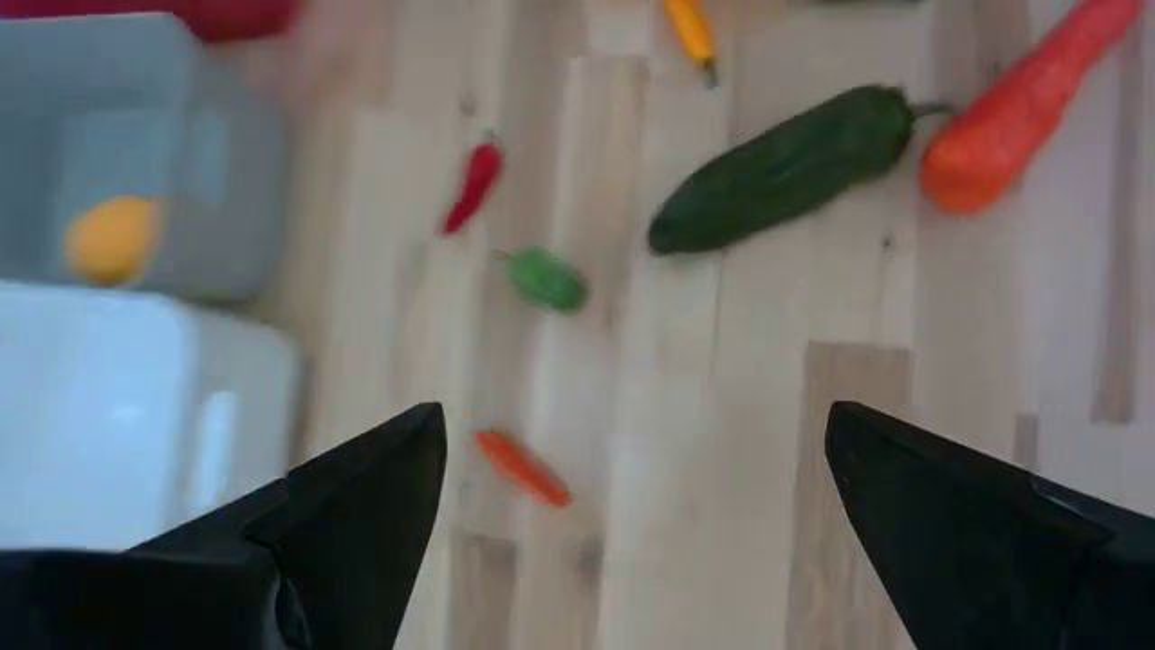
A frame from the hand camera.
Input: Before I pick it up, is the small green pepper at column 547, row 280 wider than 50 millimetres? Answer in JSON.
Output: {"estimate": false}
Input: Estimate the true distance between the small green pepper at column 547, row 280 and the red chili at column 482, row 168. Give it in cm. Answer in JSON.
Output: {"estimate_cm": 7.7}
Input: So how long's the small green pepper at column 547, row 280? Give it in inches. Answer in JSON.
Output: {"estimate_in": 1.8}
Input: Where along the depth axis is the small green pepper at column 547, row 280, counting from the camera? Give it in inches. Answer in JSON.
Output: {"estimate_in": 11.4}
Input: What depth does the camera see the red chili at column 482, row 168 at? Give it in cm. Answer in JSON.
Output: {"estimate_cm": 31.4}
